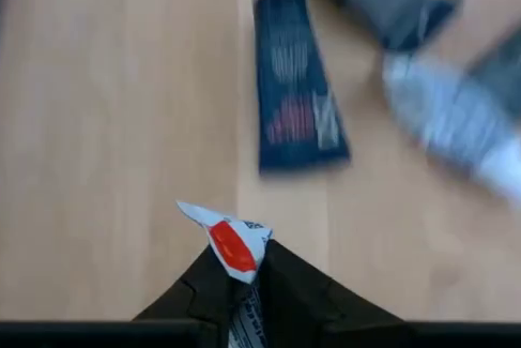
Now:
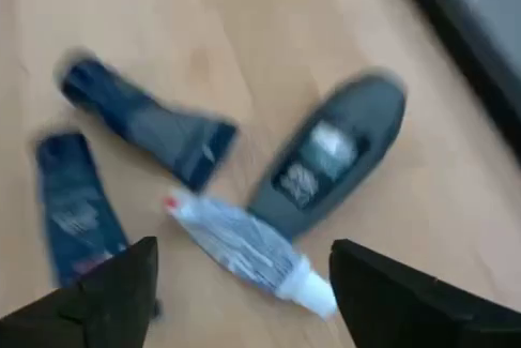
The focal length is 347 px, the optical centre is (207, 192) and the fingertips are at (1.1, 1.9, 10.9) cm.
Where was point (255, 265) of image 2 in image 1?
[458, 128]
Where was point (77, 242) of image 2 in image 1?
[287, 72]
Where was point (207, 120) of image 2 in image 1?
out of view
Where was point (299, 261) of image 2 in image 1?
[511, 138]
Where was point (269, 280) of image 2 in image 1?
[469, 147]
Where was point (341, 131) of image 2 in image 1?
out of view
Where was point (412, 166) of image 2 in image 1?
out of view
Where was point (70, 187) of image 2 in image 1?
[286, 26]
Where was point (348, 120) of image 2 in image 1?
out of view
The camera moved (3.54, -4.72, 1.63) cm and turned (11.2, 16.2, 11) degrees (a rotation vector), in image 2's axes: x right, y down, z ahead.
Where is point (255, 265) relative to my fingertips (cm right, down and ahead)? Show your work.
In image 1: (458, 128)
Lens distortion: small
Without the rotation = (458, 128) rotated by (-11.2, -16.2, -11) degrees = (320, 170)
Disparity in y = 170 - 265 = -95 px
Pixels from centre = 170 - 192 = -22 px
Depth = (focal length * move down - pixels from centre * move ahead) / disparity = (347 * (-4.72) - (-22) * 1.63) / (-95) = (-1637.84 - (-35.86)) / (-95) = -1601.98 / (-95) = 16.9 cm
Right of the camera = (x - centre x) * depth / focal length = (255 - 207) * 16.9 / 347 = 2.3 cm
Down from the camera = (y - centre y) * depth / focal length = (265 - 192) * 16.9 / 347 = 3.6 cm
From the fingertips = (right, down, depth) - fingertips = (2.3, 3.6, 16.9) - (1.1, 1.9, 10.9) = (1.2, 1.7, 6.0) cm
Would closing now pinch that exact spot? no
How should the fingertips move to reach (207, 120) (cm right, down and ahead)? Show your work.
In image 1: out of view, so can't triangulate
Depth ≈ 20.4 cm
Right of the camera = (x - centre x) * depth / focal length = (207 - 207) * 20.4 / 347 = 0.0 cm
Down from the camera = (y - centre y) * depth / focal length = (120 - 192) * 20.4 / 347 = -4.2 cm
From the fingertips = (right, down, depth) - fingertips = (0.0, -4.2, 20.4) - (1.1, 1.9, 10.9) = (-1.1, -6.1, 9.5) cm
Would closing now pinch that exact spot? no
